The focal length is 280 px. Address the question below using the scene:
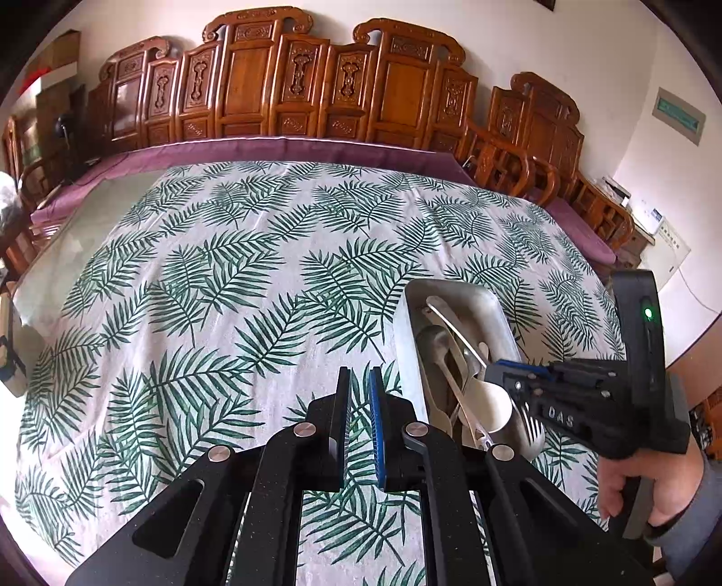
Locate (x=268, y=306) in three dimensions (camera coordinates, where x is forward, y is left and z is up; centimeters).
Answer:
(30.9, 10.7, 0.0)

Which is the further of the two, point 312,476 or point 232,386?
point 232,386

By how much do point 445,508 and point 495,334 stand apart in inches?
11.30

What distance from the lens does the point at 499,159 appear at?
83.9 centimetres

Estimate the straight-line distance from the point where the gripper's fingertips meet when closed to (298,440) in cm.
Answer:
5.9

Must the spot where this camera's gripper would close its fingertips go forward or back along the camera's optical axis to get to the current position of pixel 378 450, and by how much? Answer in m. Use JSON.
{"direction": "back", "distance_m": 0.055}

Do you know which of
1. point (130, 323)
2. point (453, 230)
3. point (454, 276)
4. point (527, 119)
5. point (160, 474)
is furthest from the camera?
point (527, 119)

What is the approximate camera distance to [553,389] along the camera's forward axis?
157mm

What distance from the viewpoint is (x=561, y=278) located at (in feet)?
1.541

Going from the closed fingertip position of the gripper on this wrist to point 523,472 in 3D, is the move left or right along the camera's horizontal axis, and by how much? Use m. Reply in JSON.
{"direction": "right", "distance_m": 0.044}

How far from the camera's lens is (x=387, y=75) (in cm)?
90.0

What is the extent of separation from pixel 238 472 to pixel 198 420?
0.640ft

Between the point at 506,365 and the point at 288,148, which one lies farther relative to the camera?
the point at 288,148

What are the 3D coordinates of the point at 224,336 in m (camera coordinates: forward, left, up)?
(0.273, 0.147, -0.031)

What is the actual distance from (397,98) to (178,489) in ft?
4.460

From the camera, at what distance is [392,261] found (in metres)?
0.397

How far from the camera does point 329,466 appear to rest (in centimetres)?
7.0

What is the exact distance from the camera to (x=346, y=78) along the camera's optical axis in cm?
90.1

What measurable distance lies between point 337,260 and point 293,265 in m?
0.062

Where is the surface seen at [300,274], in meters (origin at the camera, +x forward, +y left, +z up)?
(0.349, 0.077, 0.042)

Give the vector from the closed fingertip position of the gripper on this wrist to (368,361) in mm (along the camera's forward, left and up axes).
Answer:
(156, -8, -22)

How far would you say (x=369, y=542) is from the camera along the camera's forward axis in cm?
17.0

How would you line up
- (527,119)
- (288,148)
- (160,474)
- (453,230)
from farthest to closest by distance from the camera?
(527,119) → (288,148) → (453,230) → (160,474)

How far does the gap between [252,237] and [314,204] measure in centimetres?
13.7

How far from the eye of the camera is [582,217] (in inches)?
45.31

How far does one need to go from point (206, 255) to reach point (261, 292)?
0.114 meters

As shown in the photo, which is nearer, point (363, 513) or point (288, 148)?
point (363, 513)
